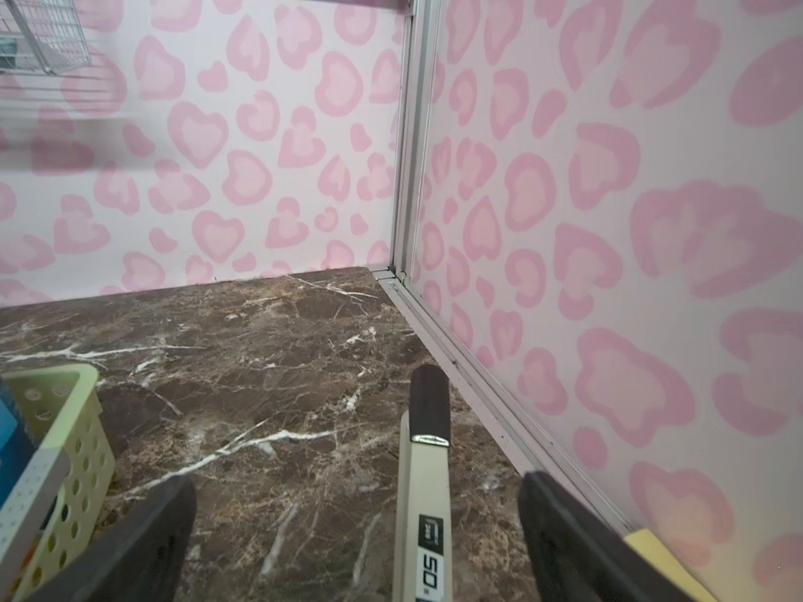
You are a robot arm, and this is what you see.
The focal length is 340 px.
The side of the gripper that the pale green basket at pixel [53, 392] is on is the left.
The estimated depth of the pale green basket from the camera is 21.7 cm.
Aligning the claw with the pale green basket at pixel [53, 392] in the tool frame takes 19.4 cm to the left and 5.8 cm down.
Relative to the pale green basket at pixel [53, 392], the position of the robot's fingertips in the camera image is lower.
